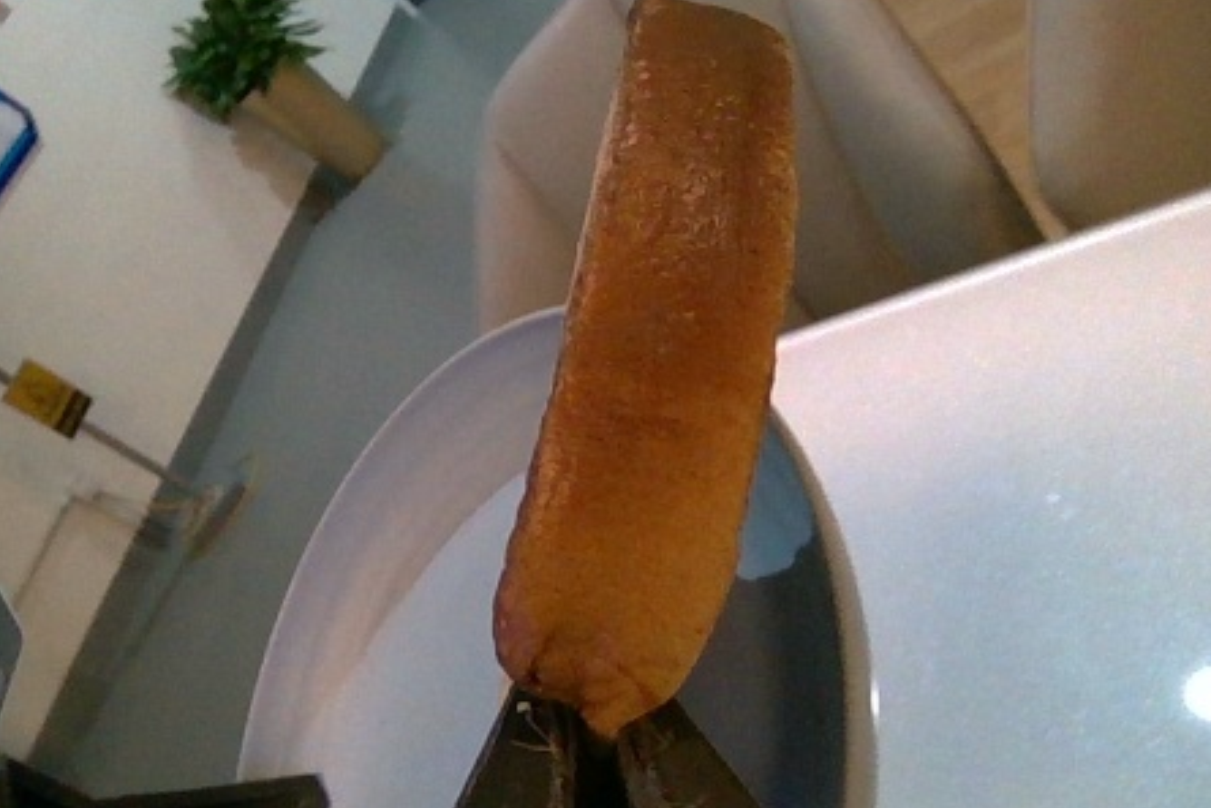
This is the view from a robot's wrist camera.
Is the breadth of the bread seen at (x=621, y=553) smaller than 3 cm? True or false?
True

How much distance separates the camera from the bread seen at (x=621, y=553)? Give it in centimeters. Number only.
9.0

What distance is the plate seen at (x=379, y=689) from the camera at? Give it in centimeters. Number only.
28.7

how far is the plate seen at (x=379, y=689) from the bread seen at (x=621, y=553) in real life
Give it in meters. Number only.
0.208

